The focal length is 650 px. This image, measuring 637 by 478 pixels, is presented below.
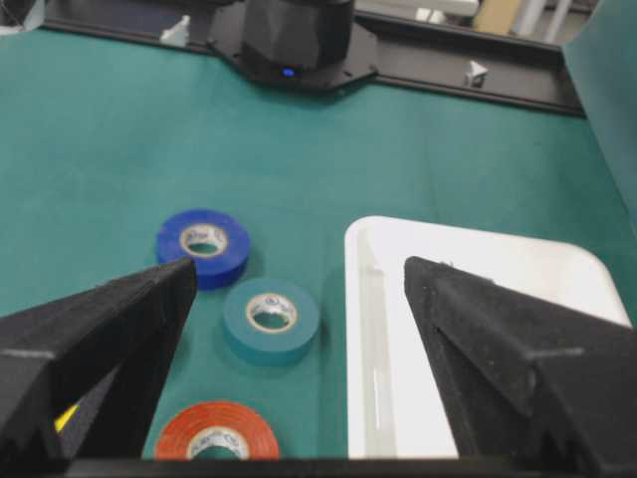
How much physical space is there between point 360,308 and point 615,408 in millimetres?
382

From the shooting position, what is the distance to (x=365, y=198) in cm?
59.9

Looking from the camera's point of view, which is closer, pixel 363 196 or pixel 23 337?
pixel 23 337

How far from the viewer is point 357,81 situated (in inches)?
28.52

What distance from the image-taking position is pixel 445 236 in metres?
0.521

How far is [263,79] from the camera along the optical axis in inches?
26.72

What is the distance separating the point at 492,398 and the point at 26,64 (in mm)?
669

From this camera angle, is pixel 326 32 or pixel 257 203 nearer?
pixel 257 203

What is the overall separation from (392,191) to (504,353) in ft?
1.719

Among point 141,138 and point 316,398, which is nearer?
point 316,398

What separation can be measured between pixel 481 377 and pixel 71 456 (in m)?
0.077

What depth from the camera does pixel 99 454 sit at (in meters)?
0.114

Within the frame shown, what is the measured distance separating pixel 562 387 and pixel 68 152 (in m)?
0.562

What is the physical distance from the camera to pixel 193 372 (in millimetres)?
435

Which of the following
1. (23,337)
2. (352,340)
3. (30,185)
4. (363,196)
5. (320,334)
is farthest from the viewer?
(363,196)

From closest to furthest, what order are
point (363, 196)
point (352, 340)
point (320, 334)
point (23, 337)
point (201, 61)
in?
1. point (23, 337)
2. point (352, 340)
3. point (320, 334)
4. point (363, 196)
5. point (201, 61)

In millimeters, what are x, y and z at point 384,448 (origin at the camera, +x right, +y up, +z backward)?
(46, -129, -417)

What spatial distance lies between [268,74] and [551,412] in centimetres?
64.6

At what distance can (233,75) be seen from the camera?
71.7cm

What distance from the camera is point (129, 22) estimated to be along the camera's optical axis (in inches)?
30.07

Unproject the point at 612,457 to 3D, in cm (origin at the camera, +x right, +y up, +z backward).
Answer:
(3.6, -2.5, -7.7)

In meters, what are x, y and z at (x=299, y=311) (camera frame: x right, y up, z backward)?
(-0.011, -0.045, -0.467)

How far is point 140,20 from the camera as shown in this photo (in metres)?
0.773
